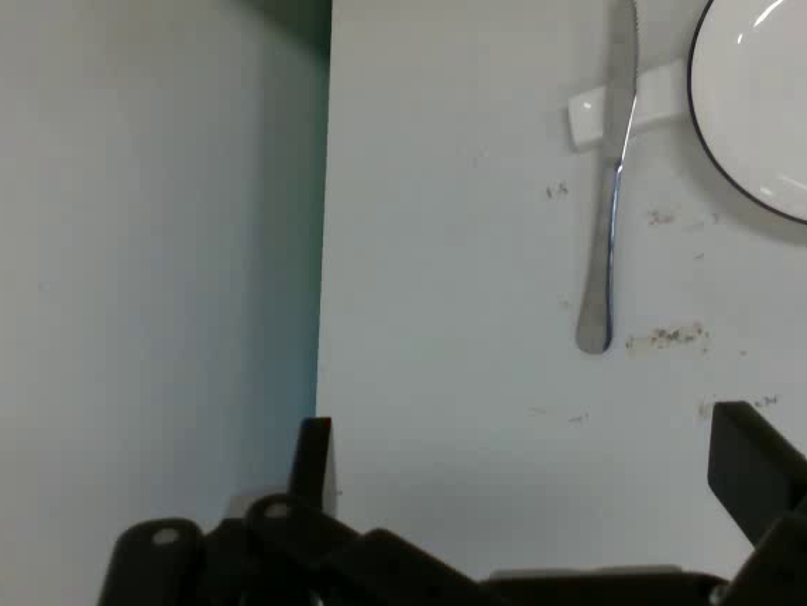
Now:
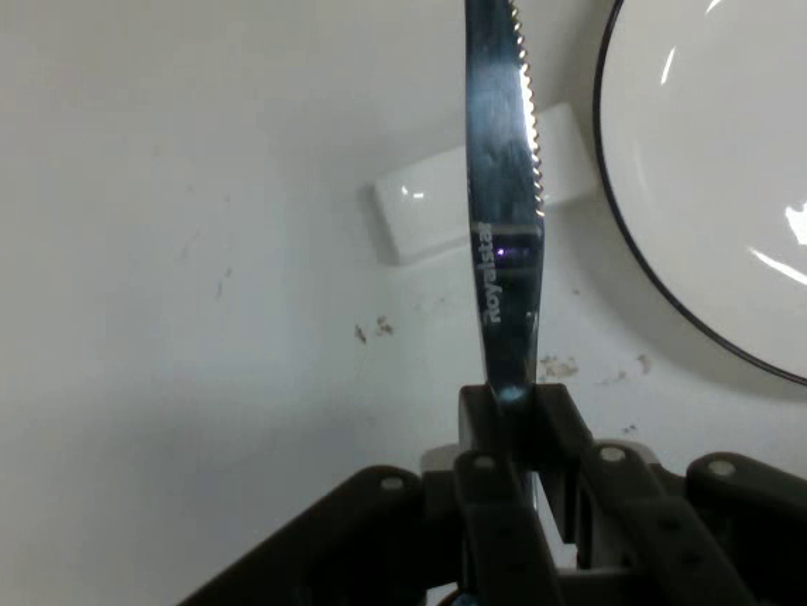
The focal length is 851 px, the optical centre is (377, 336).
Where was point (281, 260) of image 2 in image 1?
[510, 149]
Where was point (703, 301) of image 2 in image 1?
[744, 174]
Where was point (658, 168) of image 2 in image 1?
[729, 97]
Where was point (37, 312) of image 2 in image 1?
[379, 173]
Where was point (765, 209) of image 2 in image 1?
[797, 124]
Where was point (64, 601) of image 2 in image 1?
[369, 328]
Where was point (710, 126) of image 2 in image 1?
[768, 74]
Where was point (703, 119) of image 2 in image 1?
[764, 69]
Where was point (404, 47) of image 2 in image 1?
[597, 28]
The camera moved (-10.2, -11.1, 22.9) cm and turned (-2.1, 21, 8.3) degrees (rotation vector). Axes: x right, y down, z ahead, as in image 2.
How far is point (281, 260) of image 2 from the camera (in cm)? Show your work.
In image 1: (510, 149)
Lens distortion: small
Without the rotation = (510, 149) rotated by (2.1, -21, -8.3) degrees = (163, 118)
Shift in y = 118 − 260 = -142 px
Pixels from centre = 118 − 336 = -218 px
Depth = (focal length × move down − pixels from centre × move ahead) ÷ shift = (851 × (-11.1) − (-218) × 22.9) ÷ (-142) = (-9446.1 − (-4992.2)) ÷ (-142) = -4453.9 ÷ (-142) = 31.4 cm
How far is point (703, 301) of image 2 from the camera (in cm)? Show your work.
In image 1: (744, 174)
Lens distortion: small
Without the rotation = (744, 174) rotated by (2.1, -21, -8.3) degrees = (387, 129)
Shift in x = 387 − 703 = -316 px
Pixels from centre = 387 − 377 = 10 px
Depth = (focal length × move right − pixels from centre × move ahead) ÷ shift = (851 × (-10.2) − 10 × 22.9) ÷ (-316) = (-8680.2 − 229) ÷ (-316) = -8909.2 ÷ (-316) = 28.2 cm
